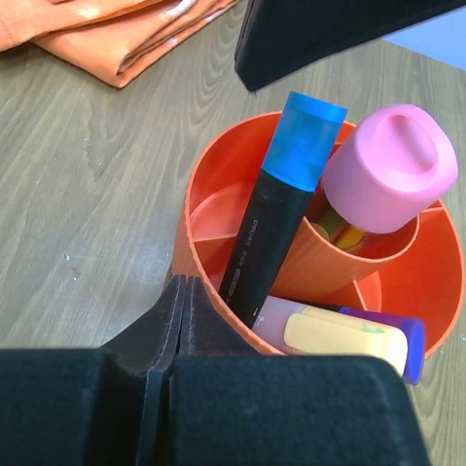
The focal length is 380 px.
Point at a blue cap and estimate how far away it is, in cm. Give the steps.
Location: (310, 123)
Endpoints: (285, 182), (319, 100)
Apparent size = √((319 - 285)² + (182 - 100)²) = 89 px
True size ≈ 3.2 cm
Depth = focal length · true size / apparent size = 380 · 3.2 / 89 = 13.7 cm
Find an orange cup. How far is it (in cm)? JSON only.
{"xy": [388, 278], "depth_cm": 25.3}
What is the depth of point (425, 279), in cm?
21.7
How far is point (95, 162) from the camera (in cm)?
29.4
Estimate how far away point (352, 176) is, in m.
0.146
